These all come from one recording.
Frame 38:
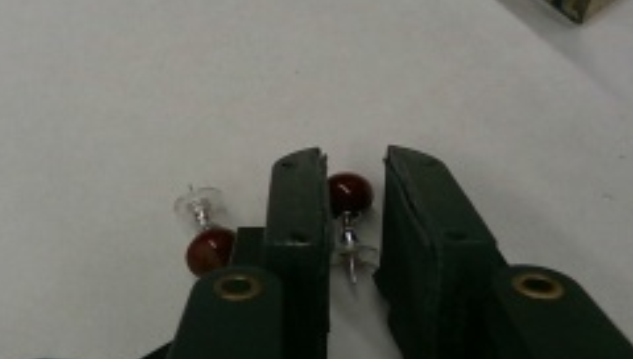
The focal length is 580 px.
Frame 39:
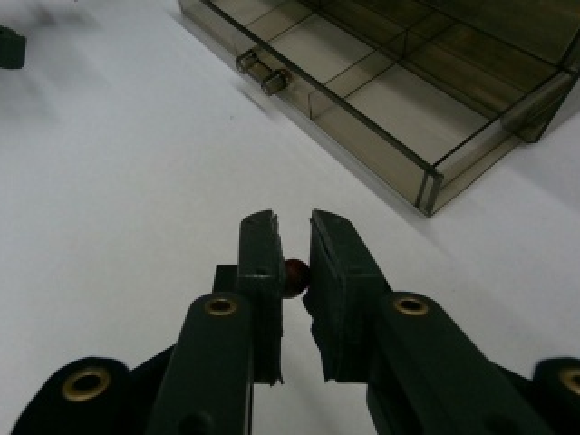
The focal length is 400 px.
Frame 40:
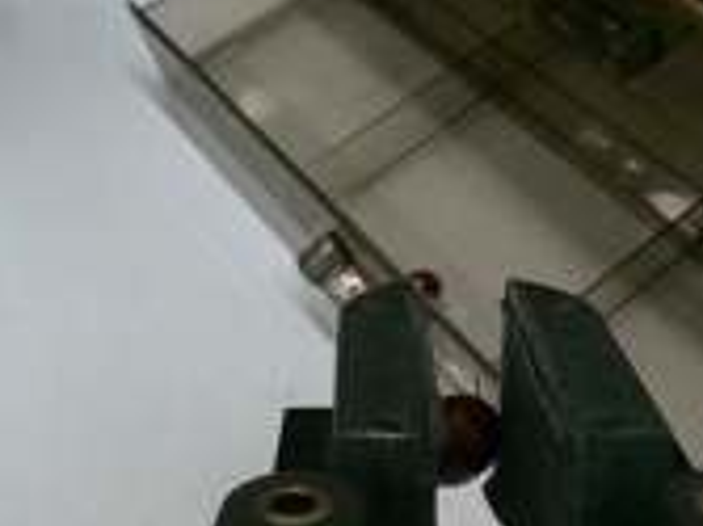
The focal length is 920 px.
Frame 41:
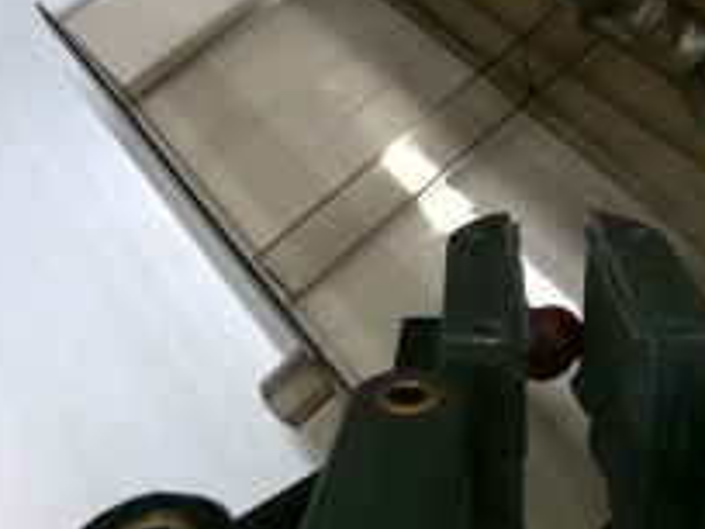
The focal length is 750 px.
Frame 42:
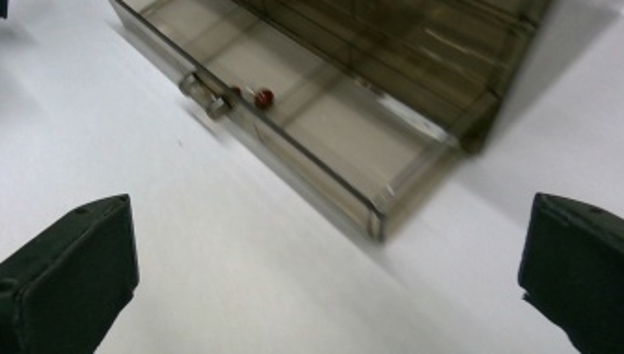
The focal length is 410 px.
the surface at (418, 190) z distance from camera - 18.1 cm
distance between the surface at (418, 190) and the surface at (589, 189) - 7.3 cm
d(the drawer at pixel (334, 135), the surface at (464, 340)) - 10.7 cm
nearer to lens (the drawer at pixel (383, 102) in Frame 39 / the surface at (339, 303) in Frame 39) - The surface at (339, 303) in Frame 39
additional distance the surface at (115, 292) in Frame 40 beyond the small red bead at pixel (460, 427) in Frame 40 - 14.9 cm
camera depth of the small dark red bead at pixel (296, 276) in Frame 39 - 9.2 cm
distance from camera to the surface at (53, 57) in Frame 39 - 27.2 cm
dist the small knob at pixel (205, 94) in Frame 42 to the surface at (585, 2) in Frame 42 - 16.7 cm
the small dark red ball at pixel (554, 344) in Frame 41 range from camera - 8.9 cm
